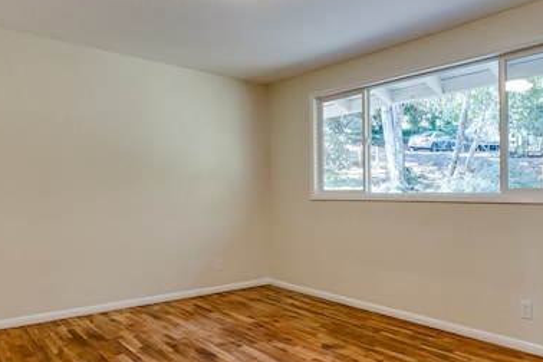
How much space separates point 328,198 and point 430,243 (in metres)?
1.29

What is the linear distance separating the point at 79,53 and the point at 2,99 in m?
0.79

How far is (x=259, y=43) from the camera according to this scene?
3.96m

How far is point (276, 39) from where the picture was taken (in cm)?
384

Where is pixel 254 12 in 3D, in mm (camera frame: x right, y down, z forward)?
(-120, -1253, 3279)

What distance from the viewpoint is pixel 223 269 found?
4.99 metres

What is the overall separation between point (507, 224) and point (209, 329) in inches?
97.4

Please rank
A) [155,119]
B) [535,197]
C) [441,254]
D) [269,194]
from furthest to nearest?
[269,194], [155,119], [441,254], [535,197]

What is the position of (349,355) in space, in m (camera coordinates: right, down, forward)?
(0.55, 1.22, 2.94)

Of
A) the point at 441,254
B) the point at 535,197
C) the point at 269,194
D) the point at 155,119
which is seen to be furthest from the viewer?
the point at 269,194

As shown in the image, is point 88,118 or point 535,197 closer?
point 535,197

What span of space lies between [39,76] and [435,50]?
3.40 meters

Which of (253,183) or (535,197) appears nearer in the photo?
(535,197)

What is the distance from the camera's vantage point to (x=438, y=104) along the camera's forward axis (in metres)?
3.73

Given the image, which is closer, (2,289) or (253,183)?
(2,289)

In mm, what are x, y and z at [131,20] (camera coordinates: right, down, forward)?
(-1091, -1245, 3453)

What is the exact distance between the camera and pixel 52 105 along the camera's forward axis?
3.91 meters

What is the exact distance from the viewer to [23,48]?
376 centimetres

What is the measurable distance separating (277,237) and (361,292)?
4.62 feet

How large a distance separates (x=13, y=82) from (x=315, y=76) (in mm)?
2891

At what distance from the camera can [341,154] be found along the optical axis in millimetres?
4666

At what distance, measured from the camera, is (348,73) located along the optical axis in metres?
4.43

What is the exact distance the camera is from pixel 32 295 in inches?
148
